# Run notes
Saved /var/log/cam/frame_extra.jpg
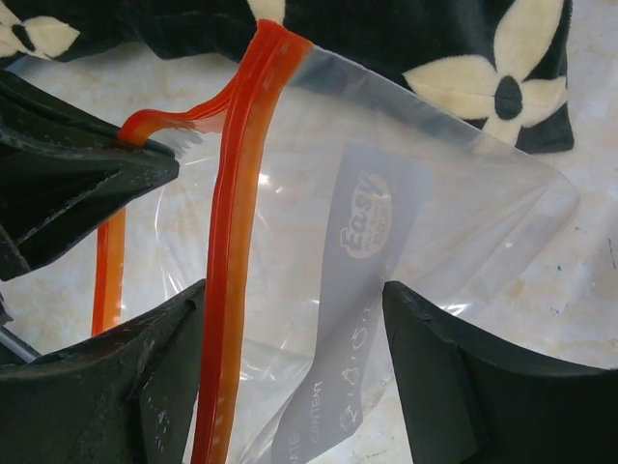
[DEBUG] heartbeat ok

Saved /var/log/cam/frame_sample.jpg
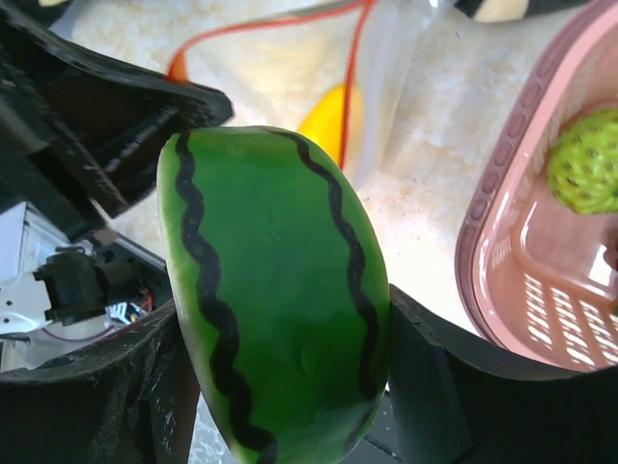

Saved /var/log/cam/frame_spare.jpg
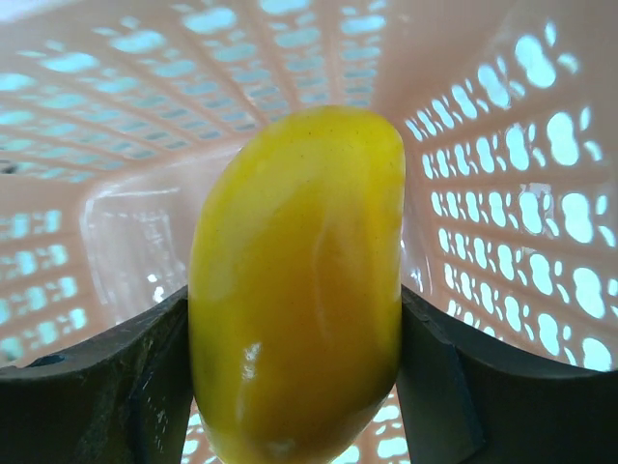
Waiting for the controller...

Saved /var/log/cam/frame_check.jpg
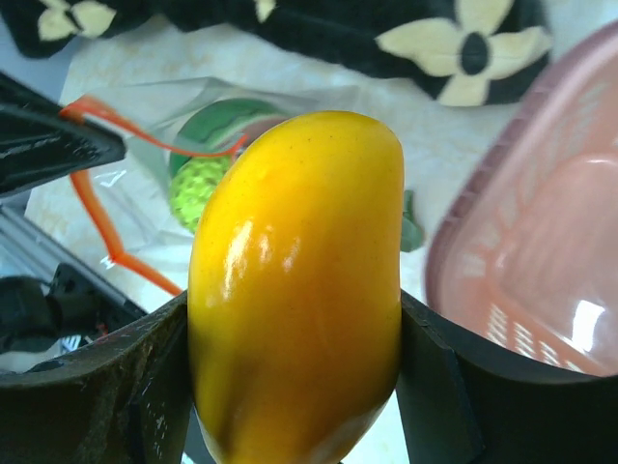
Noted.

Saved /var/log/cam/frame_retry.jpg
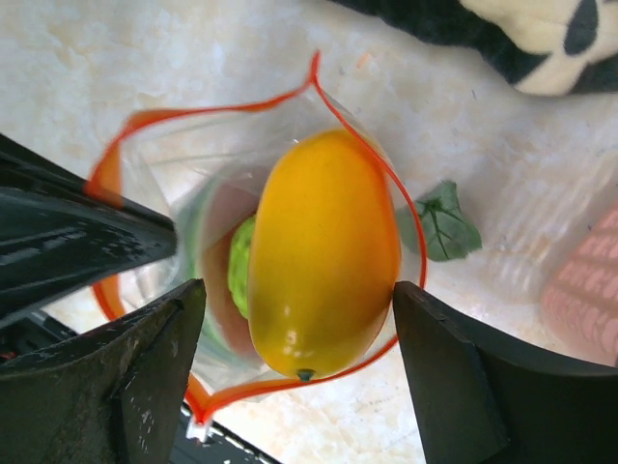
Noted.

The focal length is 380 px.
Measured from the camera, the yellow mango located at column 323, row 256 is 0.14 metres away.
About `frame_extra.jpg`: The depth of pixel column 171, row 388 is 0.10 metres.
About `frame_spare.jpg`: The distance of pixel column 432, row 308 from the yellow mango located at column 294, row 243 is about 0.05 metres.
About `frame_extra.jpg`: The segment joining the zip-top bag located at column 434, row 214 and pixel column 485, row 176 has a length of 0.05 metres.
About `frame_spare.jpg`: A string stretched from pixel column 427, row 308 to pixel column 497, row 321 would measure 0.09 metres.
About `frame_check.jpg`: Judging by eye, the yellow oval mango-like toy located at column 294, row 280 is 0.09 metres from the camera.
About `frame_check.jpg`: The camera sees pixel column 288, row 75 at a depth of 0.44 metres.
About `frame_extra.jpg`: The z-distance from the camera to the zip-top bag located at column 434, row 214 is 0.32 metres.
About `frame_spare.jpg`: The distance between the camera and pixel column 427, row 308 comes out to 0.11 metres.
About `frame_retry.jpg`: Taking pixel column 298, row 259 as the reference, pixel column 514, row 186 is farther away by 0.15 metres.
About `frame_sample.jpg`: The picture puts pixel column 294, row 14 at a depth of 0.42 metres.
